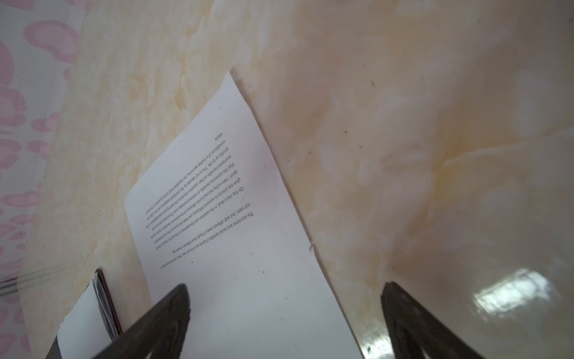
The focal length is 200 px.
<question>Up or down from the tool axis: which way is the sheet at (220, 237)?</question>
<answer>down</answer>
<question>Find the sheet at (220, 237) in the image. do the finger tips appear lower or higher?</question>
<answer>lower</answer>
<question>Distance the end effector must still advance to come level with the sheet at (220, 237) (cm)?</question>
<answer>6.8</answer>
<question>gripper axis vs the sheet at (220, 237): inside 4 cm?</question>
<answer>no</answer>
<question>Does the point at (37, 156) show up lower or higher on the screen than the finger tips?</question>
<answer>higher</answer>
